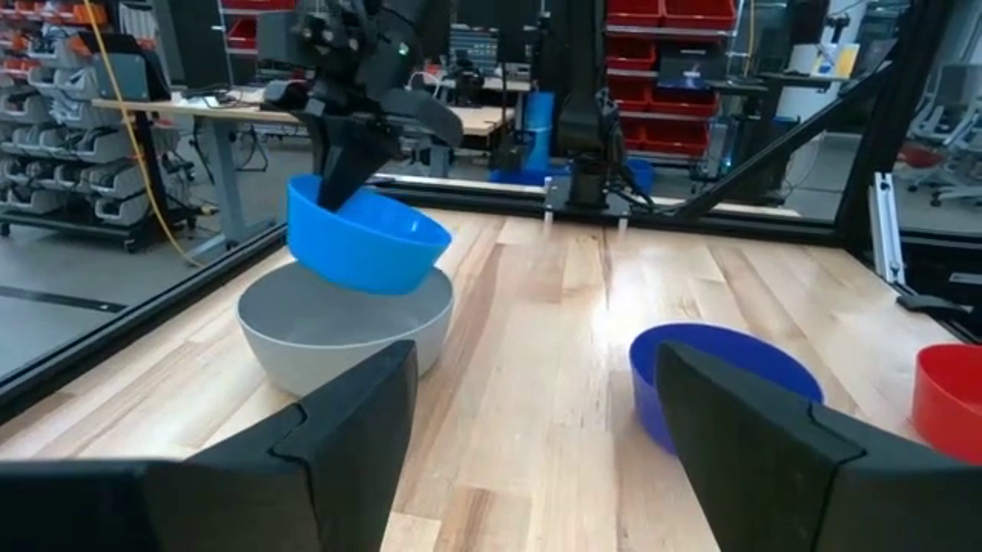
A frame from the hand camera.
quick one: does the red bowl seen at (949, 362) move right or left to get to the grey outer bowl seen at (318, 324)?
left

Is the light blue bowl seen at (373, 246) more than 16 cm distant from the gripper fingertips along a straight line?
yes

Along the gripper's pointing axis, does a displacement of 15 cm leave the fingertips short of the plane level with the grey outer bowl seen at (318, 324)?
yes

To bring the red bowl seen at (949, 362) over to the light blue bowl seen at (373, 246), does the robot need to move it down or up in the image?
up

